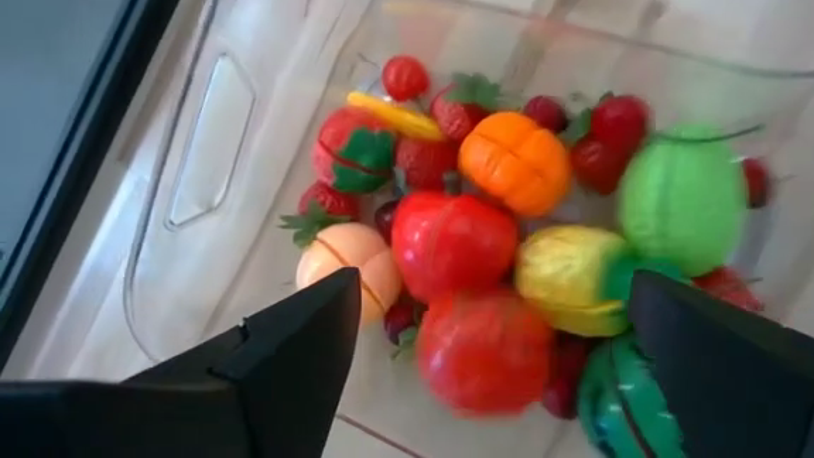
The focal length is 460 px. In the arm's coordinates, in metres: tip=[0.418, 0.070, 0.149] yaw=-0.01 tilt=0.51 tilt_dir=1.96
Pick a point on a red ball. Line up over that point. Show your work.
Red ball: pixel (485, 335)
Spot straight below the gripper: (526, 276)
Gap right in the image ≈ -0.016 m
Gap up in the image ≈ -0.023 m
Image right, in the arm's axes = (cos(yaw), sin(yaw)) = (cos(-0.01), sin(-0.01)) = (1.000, -0.010)
Image up, in the arm's axes = (-sin(yaw), cos(yaw)) = (0.010, 1.000)
Move = gap right × image right + gap up × image up = -0.016 × (1.000, -0.010) + (-0.023) × (0.010, 1.000) = (-0.016, -0.023) m
New position = tip + move = (0.418, 0.070) + (-0.016, -0.023) = (0.402, 0.047) m
Distance to move = √((-0.016)² + (-0.023)²) = 0.028 m
Lined up before the move (within 0.02 m)? 0.028 ≥ 0.02, so no
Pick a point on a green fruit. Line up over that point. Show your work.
Green fruit: pixel (683, 190)
Spot straight below the gripper: (526, 276)
Gap right in the image ≈ 0.064 m
Gap up in the image ≈ 0.035 m
Image right, in the arm's axes = (cos(yaw), sin(yaw)) = (cos(-0.01), sin(-0.01)) = (1.000, -0.010)
Image up, in the arm's axes = (-sin(yaw), cos(yaw)) = (0.010, 1.000)
Move = gap right × image right + gap up × image up = 0.064 × (1.000, -0.010) + 0.035 × (0.010, 1.000) = (0.064, 0.034) m
New position = tip + move = (0.418, 0.070) + (0.064, 0.034) = (0.482, 0.104) m
Distance to move = √(0.064² + 0.034²) = 0.072 m
Lined up before the move (within 0.02 m)? 0.072 ≥ 0.02, so no
